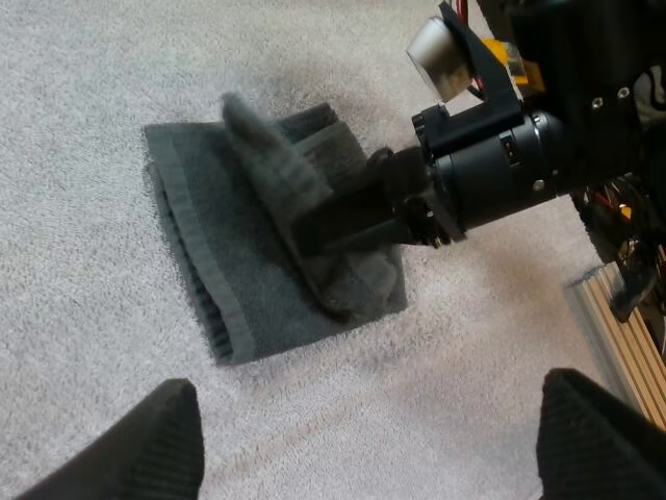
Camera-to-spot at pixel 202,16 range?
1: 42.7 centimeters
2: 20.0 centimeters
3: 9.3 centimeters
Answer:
1
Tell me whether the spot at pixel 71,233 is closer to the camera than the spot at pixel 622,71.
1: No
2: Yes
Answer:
1
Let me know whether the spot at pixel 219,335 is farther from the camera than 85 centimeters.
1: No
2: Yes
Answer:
1
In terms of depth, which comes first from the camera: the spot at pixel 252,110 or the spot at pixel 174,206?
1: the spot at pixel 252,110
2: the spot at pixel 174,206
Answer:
2
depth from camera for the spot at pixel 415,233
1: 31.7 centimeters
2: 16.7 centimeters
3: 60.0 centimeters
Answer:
1
